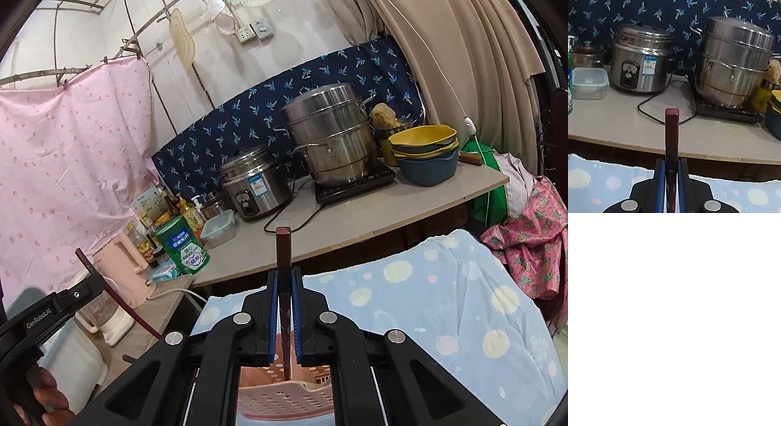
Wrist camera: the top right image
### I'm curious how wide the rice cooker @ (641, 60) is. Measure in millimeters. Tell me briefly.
The true width of the rice cooker @ (641, 60) is 222 millimeters.

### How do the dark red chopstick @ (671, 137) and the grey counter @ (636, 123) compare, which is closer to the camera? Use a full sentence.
Of the dark red chopstick @ (671, 137) and the grey counter @ (636, 123), the camera is closer to the dark red chopstick.

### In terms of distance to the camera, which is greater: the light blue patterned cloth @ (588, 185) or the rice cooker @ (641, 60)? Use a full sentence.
Between the light blue patterned cloth @ (588, 185) and the rice cooker @ (641, 60), the more distant from the lens is the rice cooker.

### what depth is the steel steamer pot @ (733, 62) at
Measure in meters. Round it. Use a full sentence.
The camera is separated from the steel steamer pot @ (733, 62) by 0.69 meters.

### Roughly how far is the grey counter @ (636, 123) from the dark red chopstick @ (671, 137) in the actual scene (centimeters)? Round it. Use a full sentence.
The 3D distance between the grey counter @ (636, 123) and the dark red chopstick @ (671, 137) comes to 55 centimeters.

